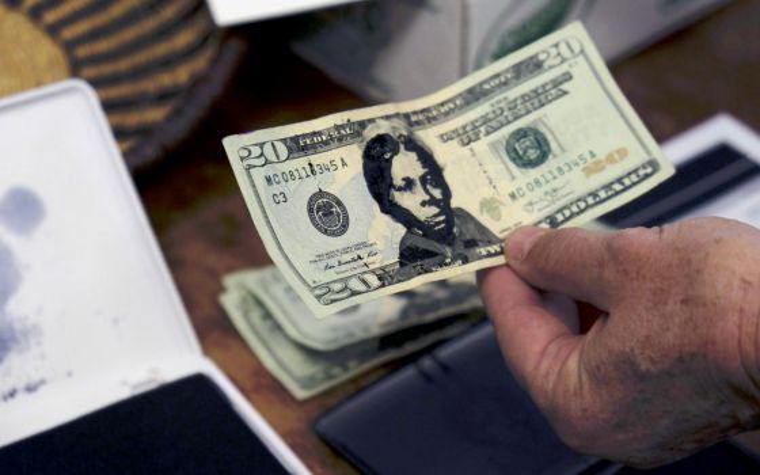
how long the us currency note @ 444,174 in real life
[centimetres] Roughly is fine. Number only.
14
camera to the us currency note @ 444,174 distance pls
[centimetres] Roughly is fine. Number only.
57
